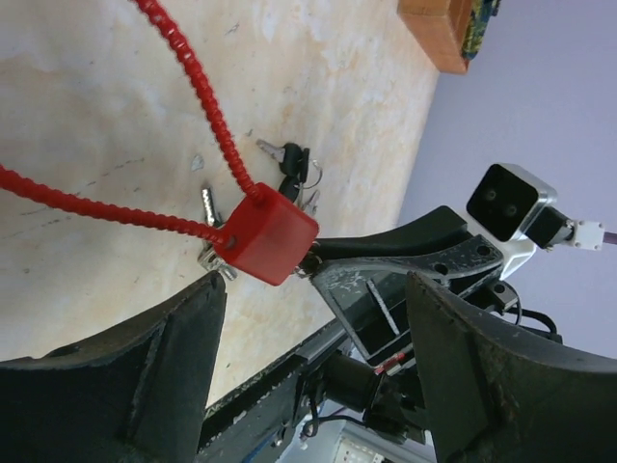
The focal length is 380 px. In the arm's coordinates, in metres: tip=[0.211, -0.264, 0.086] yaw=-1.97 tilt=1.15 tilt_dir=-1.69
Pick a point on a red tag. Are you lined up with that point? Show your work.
Red tag: at (273, 235)
Spot straight below the gripper: (168, 233)
Offset right in the image: about -0.002 m
Offset up in the image: about 0.019 m
Image right, in the arm's axes = (cos(yaw), sin(yaw)) = (cos(-1.97), sin(-1.97)) = (-0.389, -0.921)
Image up, in the arm's axes = (-sin(yaw), cos(yaw)) = (0.921, -0.389)
Move = offset right * image right + offset up * image up = -0.002 * (-0.389, -0.921) + 0.019 * (0.921, -0.389) = (0.018, -0.006) m
New position = tip + move = (0.211, -0.264) + (0.018, -0.006) = (0.229, -0.270) m
Length of the move = sqrt(0.018^2 + (-0.006)^2) = 0.019 m
Lined up (within 0.02 m)? 0.019 < 0.02, so yes
